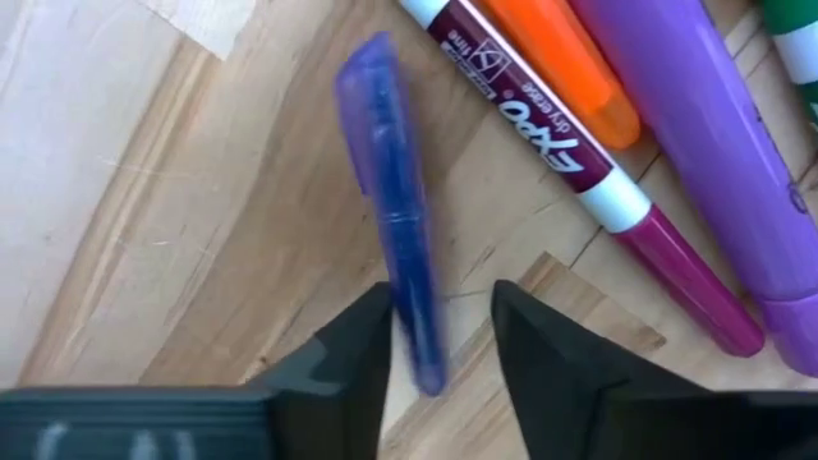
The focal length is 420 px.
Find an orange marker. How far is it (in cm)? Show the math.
Pixel: (541, 26)
Edges: (546, 79), (591, 41)
Span in pixels = sqrt((591 - 546)^2 + (79 - 41)^2) = 59 px
True span ≈ 1.0 cm
Depth = focal length * true span / span in pixels = 420 * 1.0 / 59 = 7.1 cm
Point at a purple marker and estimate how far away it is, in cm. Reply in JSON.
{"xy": [657, 36], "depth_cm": 7.3}
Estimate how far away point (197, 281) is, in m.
0.099
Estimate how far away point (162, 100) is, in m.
0.085
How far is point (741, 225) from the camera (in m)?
0.085
